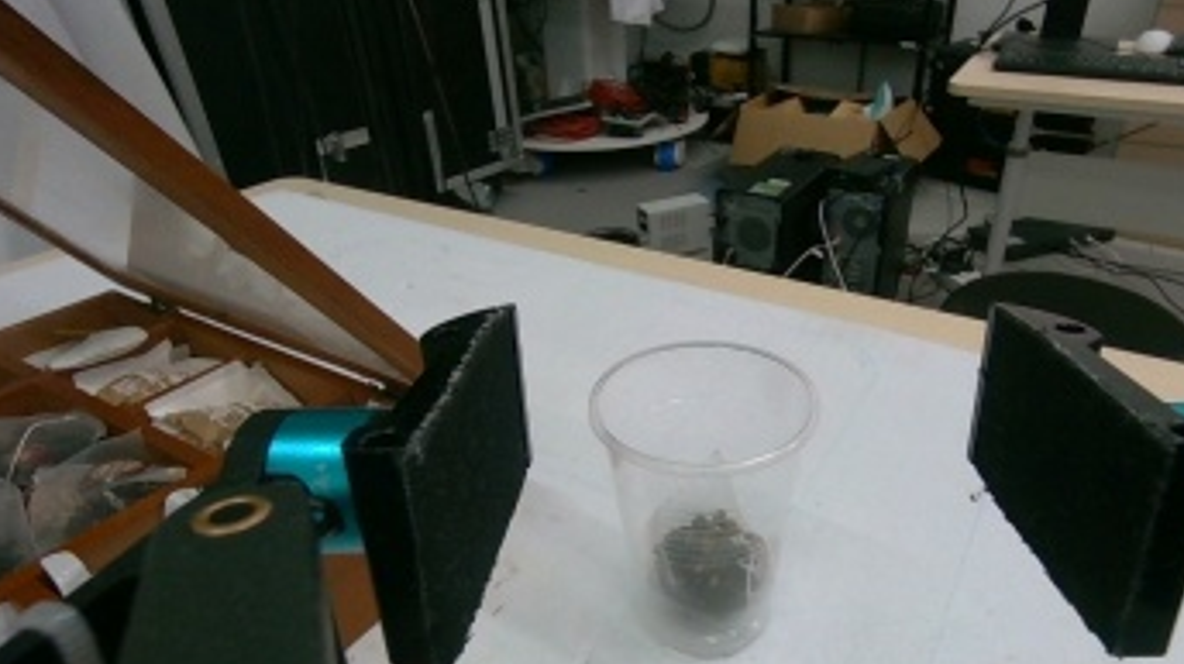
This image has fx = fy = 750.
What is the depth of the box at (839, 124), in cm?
268.1
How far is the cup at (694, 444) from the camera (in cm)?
25.9
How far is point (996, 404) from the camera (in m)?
0.105
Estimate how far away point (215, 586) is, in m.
0.060
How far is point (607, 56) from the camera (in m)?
2.933
